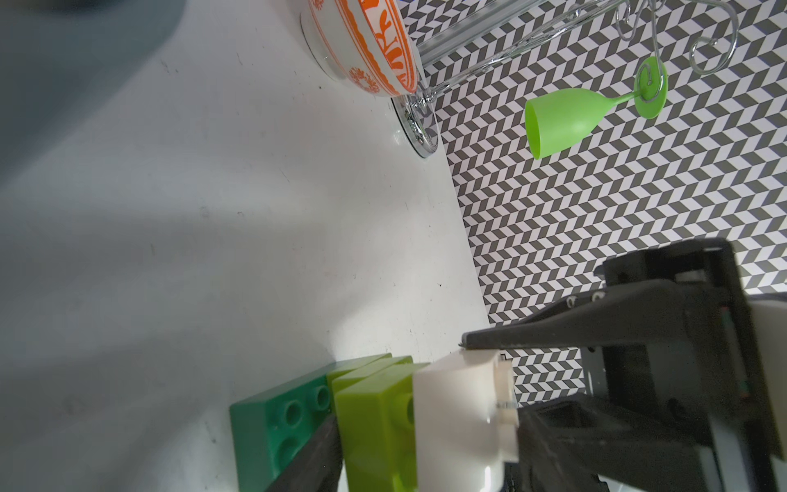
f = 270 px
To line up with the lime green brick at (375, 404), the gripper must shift left.
